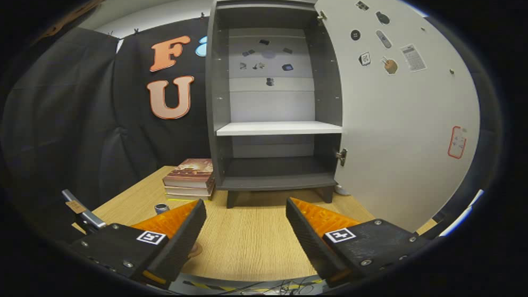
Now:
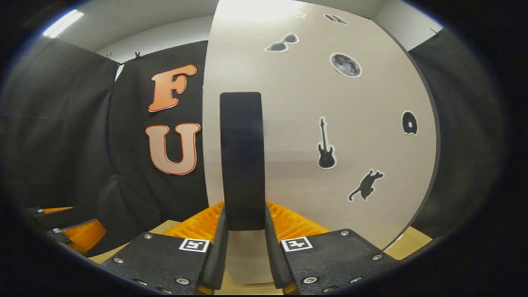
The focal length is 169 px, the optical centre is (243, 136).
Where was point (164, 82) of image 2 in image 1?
[162, 49]
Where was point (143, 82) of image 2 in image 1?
[142, 51]
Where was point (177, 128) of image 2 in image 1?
[175, 81]
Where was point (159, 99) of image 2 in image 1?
[159, 62]
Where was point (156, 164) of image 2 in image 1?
[155, 112]
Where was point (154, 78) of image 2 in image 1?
[154, 47]
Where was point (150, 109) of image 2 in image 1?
[151, 69]
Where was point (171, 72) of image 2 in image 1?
[169, 42]
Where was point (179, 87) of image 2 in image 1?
[176, 51]
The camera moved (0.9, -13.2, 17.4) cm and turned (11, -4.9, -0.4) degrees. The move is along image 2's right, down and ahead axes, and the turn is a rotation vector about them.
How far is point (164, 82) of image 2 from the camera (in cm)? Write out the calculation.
Same point in image 1: (162, 49)
Lens distortion: too large to triangulate
Estimated depth ≈ 84.4 cm
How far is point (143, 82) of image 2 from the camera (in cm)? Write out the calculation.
Same point in image 1: (142, 51)
Lens distortion: too large to triangulate
Estimated depth ≈ 86.2 cm
